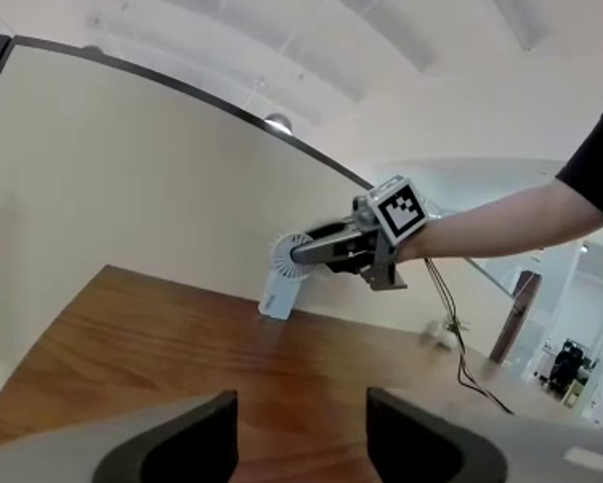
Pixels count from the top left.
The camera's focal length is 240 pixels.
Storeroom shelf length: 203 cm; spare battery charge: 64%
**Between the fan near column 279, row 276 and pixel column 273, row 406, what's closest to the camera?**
pixel column 273, row 406

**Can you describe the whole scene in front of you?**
A person's arm reaches in from the right with a gripper device that is holding a small white fan at the far edge of a brown wooden table. A pale partition stands behind the table, and a white ceiling curves overhead. The dark tips of your own gripper show at the bottom of the view.

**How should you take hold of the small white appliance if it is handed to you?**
Grip it gently by its flat white handle and keep your fingers clear of the round slotted head.

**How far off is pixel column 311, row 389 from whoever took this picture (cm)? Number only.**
21

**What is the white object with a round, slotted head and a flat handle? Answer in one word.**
Fan

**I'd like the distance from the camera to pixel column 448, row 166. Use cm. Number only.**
261

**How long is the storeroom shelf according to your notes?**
The storeroom shelf is 203 cm long.

